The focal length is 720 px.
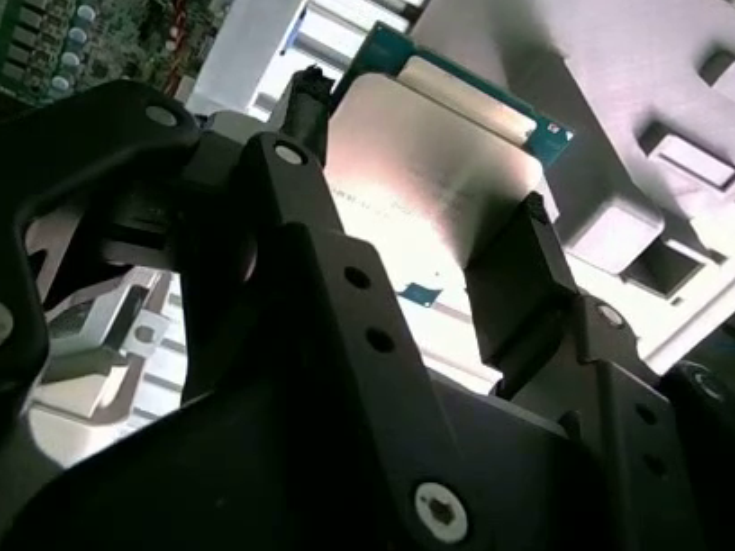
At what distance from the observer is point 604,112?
0.378 meters

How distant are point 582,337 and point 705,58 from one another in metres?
0.306

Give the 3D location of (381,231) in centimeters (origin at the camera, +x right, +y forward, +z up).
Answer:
(0.3, 14.8, 0.9)

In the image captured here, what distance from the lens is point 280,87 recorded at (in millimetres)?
372

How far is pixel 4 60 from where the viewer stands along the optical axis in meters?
0.335

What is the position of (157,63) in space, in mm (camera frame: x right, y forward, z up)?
(-103, 339, 104)

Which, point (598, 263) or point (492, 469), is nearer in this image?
point (492, 469)

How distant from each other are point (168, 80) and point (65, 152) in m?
0.267

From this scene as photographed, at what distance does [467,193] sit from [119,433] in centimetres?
20.8

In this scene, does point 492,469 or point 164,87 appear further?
point 164,87

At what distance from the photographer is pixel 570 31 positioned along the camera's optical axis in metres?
0.349

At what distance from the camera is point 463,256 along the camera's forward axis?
15.3cm

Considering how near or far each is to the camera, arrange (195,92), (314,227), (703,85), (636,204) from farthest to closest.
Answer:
(703,85)
(636,204)
(195,92)
(314,227)

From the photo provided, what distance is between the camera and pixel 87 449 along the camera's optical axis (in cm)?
29.3

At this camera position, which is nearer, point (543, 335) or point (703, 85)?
point (543, 335)

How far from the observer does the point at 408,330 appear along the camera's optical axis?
8.6cm

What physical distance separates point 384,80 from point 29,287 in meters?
0.085

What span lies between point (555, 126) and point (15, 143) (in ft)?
0.347

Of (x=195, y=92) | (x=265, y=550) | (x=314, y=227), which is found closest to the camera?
(x=265, y=550)

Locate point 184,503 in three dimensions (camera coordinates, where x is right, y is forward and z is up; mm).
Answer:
(-16, 63, -20)

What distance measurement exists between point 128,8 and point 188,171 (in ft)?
0.838

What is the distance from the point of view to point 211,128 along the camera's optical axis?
0.121m

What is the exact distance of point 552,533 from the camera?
0.079 meters
